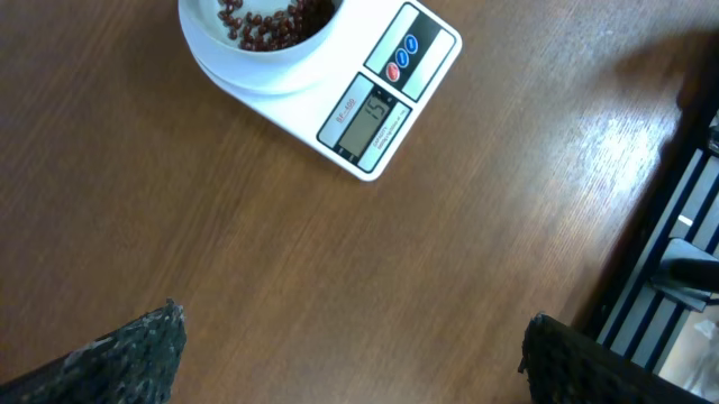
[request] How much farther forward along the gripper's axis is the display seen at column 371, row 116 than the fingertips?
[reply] About 23.8 cm, forward only.
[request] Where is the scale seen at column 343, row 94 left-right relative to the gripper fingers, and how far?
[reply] Close to 1.4 cm left.
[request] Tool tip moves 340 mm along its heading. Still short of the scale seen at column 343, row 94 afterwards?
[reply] Nope.
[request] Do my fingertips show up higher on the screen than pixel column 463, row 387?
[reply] Yep.
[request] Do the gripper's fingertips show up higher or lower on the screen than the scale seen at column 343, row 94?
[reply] The gripper's fingertips are lower in the photo.
